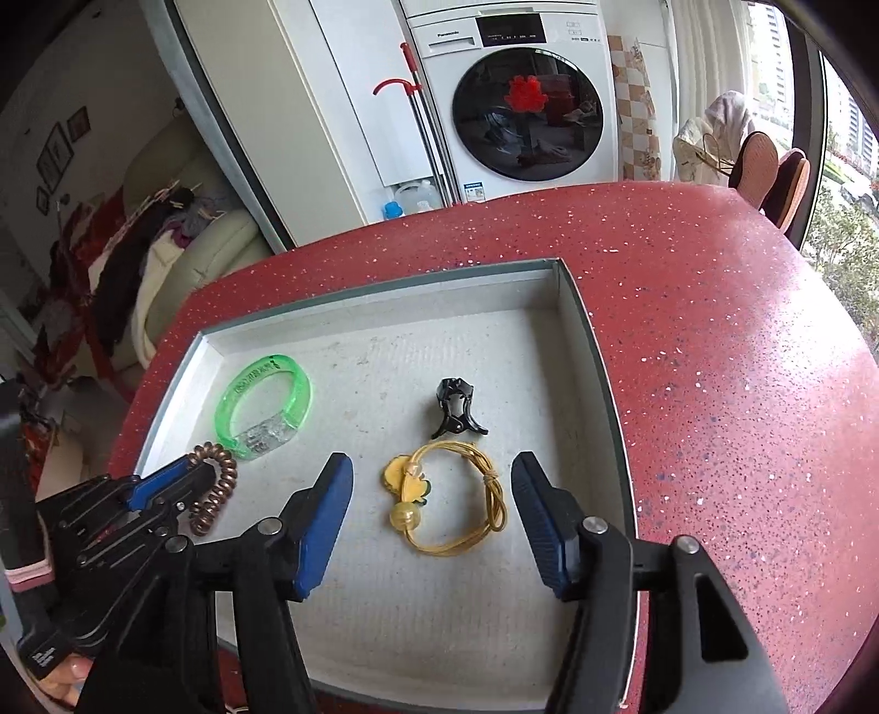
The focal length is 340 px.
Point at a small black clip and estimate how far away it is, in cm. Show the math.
Pixel: (450, 388)
Opposite edges: (454, 378), (459, 433)
Span in the image = sqrt((459 - 454)**2 + (433 - 378)**2) = 55 px
Real span ~ 2.7 cm
Distance from the camera = focal length * real span / span in the image = 340 * 2.7 / 55 = 16.7 cm
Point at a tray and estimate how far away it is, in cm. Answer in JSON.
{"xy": [398, 625], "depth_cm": 11.4}
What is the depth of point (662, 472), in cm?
12.5
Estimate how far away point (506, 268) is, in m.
0.181
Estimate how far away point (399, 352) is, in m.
0.205
